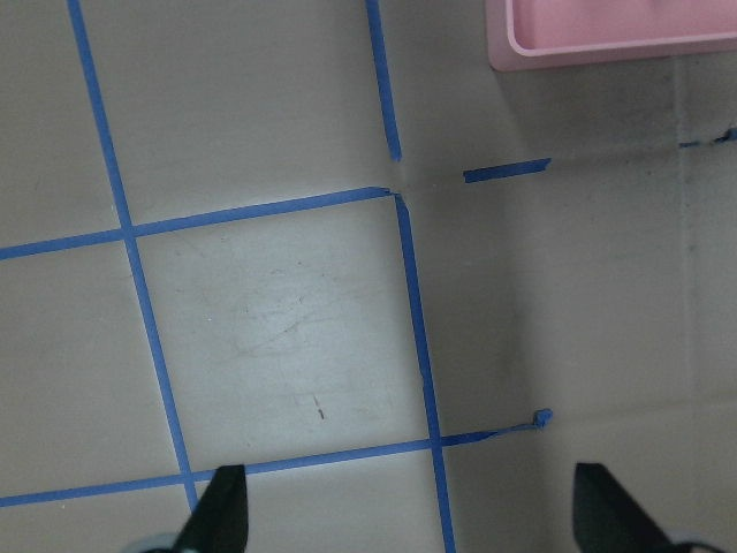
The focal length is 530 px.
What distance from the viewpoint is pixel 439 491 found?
0.513 meters

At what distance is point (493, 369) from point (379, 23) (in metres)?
0.314

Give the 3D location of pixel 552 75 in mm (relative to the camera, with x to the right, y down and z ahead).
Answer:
(149, -168, 441)

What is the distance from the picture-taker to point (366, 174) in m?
0.458

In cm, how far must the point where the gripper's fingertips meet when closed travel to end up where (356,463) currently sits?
36.9

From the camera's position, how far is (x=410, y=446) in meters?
0.505

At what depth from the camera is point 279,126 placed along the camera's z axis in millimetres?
451

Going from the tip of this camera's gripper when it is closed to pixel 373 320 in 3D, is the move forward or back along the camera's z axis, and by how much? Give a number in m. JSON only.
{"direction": "forward", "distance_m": 0.322}

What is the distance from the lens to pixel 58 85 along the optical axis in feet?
1.466

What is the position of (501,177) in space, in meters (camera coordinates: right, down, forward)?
(0.111, -0.086, 0.458)

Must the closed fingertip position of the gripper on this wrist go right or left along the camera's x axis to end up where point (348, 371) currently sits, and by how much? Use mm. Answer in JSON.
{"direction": "left", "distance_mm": 34}

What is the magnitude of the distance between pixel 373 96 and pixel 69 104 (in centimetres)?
25.7

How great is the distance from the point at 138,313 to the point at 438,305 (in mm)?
270

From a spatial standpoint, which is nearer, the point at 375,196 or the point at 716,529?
the point at 375,196

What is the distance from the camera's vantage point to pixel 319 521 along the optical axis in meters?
0.520

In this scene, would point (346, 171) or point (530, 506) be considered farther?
point (530, 506)

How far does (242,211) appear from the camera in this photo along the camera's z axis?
0.465 m

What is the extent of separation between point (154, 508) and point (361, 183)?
37.1 centimetres

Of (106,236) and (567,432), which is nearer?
(106,236)

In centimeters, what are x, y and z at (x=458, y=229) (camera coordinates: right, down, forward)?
(7.6, -4.3, 46.6)

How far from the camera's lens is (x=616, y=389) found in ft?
1.615

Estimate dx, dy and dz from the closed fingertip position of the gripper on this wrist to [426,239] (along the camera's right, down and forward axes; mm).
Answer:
(36, -92, 308)

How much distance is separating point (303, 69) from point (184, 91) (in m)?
0.101

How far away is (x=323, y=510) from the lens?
1.700ft

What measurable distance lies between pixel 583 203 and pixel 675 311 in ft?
0.431
